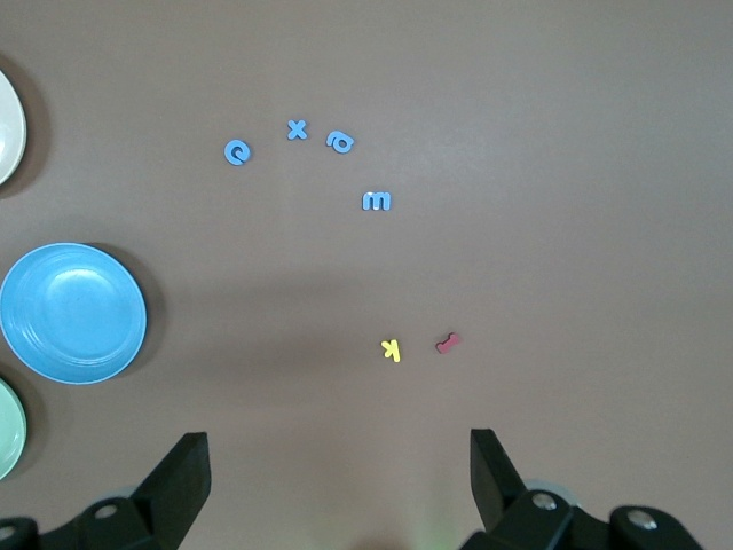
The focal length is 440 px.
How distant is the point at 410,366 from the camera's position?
0.65m

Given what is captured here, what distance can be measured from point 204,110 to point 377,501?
619 millimetres

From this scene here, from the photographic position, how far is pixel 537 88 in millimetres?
589

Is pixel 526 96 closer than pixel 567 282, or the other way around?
pixel 526 96

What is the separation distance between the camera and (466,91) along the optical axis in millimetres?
588

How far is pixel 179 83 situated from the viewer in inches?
22.87

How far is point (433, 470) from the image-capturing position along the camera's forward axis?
67.2cm

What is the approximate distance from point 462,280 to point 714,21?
470 mm

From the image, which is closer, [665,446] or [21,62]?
[21,62]

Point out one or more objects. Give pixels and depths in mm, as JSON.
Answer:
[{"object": "blue plate", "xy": [72, 312], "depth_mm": 616}]

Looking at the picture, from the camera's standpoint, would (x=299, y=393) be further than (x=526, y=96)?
Yes

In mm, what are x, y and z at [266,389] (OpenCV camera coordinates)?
(-150, 164, 647)

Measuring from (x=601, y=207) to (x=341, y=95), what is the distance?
1.279 feet

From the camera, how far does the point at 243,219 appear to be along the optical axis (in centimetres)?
60.9

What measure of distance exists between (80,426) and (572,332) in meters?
0.74

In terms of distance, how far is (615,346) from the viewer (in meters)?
0.65

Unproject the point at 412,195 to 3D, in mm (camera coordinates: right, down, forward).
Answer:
(60, -112, 609)

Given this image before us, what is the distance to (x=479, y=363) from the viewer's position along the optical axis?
0.65m
